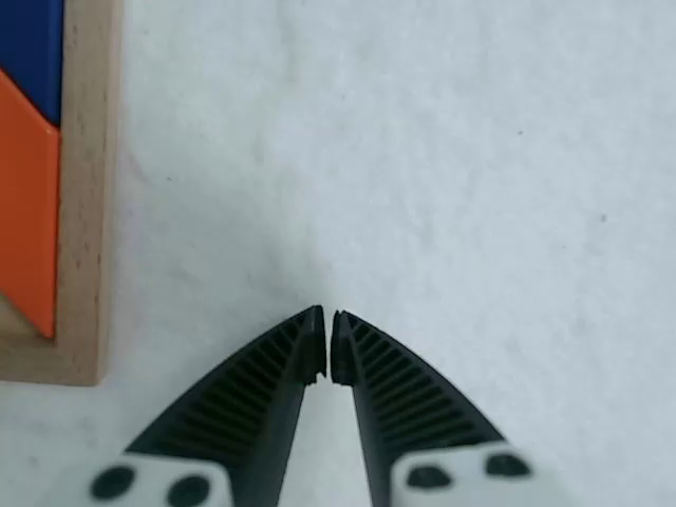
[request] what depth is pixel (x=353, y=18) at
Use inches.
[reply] 4.6
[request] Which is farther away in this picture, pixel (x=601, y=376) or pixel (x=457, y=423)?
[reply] pixel (x=601, y=376)
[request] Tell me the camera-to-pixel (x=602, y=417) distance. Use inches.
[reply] 5.6
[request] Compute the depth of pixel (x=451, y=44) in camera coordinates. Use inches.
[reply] 4.8
